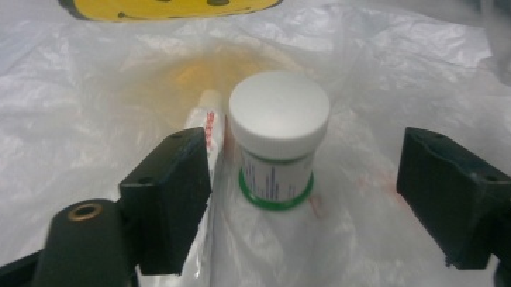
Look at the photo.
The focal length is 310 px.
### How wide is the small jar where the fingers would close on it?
3.2 centimeters.

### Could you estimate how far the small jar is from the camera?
11.9 centimeters.

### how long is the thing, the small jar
6.2 centimeters.

